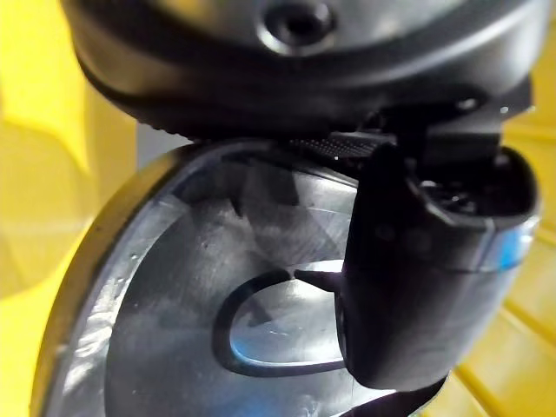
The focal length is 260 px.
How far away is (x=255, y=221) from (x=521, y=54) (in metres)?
0.07

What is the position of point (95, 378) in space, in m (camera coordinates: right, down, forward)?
(-0.051, 0.040, 0.068)

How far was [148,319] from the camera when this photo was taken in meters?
0.08

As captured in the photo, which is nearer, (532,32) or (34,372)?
(532,32)

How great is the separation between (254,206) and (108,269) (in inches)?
1.63

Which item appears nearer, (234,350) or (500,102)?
(500,102)

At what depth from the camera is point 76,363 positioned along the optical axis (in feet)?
0.20

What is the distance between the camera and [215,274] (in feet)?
0.28

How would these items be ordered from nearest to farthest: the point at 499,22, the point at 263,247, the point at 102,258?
1. the point at 499,22
2. the point at 102,258
3. the point at 263,247

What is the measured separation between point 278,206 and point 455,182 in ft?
0.16

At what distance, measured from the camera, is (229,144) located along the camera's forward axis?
6.8cm

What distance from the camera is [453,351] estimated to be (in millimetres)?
62

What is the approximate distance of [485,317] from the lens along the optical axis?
5.6cm

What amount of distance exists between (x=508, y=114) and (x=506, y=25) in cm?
1.6

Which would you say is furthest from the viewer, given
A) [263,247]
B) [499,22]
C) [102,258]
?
[263,247]

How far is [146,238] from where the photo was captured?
67mm

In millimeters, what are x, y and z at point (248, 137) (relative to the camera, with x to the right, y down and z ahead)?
(-11, -22, 68)

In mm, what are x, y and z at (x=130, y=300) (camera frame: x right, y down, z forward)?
(-45, 22, 73)

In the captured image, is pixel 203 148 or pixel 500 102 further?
pixel 203 148

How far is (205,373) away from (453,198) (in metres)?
0.10

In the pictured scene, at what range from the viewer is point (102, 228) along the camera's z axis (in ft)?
0.21

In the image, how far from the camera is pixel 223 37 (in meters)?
0.04
